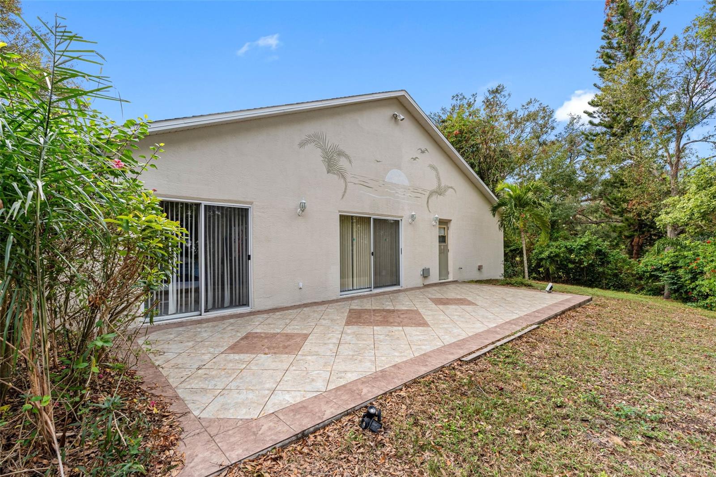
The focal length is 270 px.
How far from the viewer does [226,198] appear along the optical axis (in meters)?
5.30

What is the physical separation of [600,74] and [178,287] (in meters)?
22.7

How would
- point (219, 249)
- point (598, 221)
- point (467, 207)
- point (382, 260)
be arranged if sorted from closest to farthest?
point (219, 249), point (382, 260), point (467, 207), point (598, 221)

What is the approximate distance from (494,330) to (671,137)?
15.6 m

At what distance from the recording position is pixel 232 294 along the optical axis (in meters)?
5.48

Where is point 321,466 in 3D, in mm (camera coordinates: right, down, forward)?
(-253, 1587, 1878)

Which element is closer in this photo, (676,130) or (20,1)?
(20,1)

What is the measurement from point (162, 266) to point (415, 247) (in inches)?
279

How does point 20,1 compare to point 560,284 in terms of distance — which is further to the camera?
point 560,284

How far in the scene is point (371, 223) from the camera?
7613mm

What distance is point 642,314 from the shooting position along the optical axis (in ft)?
20.8

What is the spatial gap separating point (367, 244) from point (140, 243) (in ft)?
18.8

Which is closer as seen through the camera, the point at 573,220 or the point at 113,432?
the point at 113,432

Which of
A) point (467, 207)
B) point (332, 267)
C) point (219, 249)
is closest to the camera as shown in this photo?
point (219, 249)

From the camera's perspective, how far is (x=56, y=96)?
1.76 m

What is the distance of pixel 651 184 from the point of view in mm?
12164

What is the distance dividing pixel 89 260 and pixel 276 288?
3.78m

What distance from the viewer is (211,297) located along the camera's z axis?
5262 millimetres

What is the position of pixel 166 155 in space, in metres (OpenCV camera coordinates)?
(-3.35, -1.45, 4.74)

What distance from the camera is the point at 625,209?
1329 centimetres

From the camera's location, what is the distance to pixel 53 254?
68.2 inches

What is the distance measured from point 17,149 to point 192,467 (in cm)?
209

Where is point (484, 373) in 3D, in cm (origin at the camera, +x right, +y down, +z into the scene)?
(151, 162, 324)
